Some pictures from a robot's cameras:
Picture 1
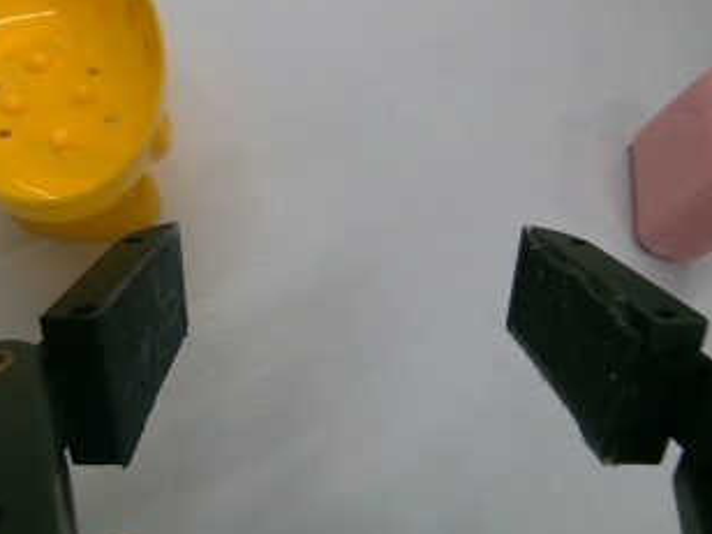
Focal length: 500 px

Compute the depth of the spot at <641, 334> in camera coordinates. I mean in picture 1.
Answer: 0.077 m
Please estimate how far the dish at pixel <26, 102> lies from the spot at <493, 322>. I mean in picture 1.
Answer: 0.178 m
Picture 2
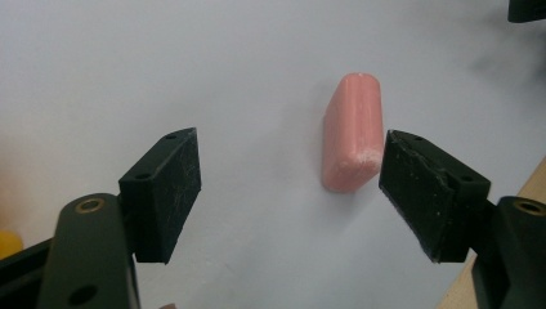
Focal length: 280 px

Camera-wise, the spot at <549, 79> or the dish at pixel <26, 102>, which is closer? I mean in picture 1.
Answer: the dish at pixel <26, 102>
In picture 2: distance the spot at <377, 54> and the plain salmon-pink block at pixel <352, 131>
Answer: 0.151 m
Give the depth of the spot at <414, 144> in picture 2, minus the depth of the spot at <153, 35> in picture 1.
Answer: -0.052 m
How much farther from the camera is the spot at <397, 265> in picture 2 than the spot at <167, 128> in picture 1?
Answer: 0.050 m
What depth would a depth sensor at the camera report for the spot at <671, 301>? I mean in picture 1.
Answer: 0.081 m
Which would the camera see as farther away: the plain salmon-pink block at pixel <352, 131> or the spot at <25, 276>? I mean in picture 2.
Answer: the plain salmon-pink block at pixel <352, 131>
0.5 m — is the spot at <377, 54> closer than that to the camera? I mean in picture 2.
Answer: yes
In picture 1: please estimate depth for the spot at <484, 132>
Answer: 0.245 m
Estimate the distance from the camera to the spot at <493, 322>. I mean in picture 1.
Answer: 0.191 m
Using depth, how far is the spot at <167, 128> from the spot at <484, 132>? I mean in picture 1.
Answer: 0.155 m
